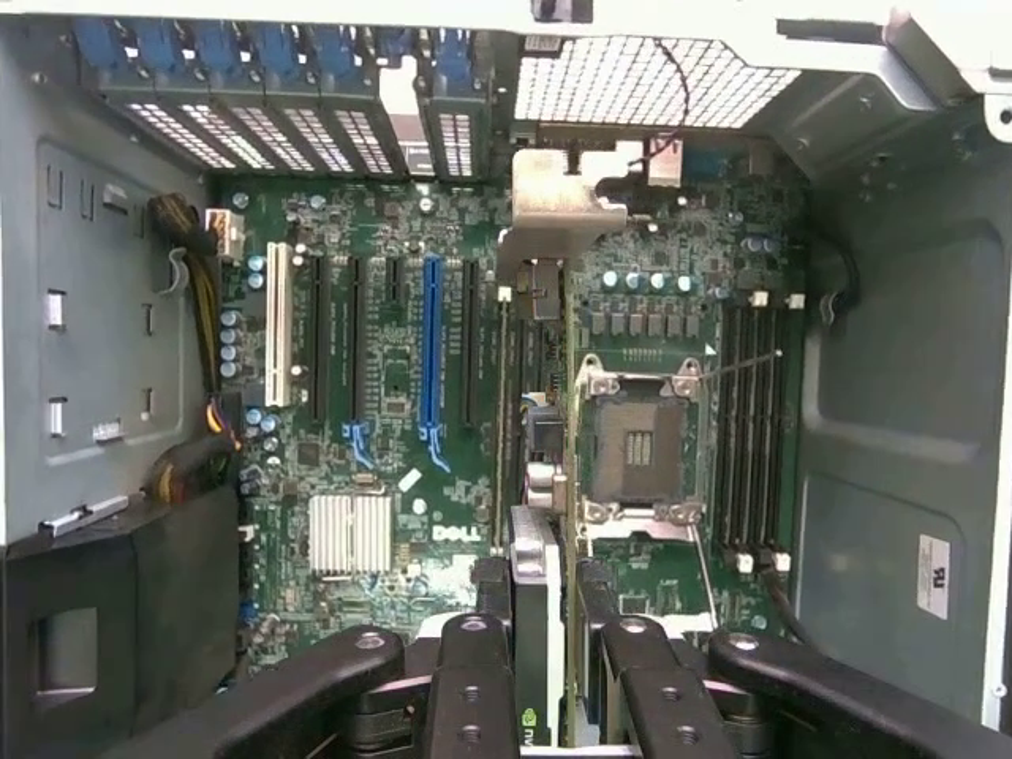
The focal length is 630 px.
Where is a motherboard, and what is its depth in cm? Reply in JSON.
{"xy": [396, 383], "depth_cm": 34.0}
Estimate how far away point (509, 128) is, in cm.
30.7
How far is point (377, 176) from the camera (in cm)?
33.1
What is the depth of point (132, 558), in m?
0.23
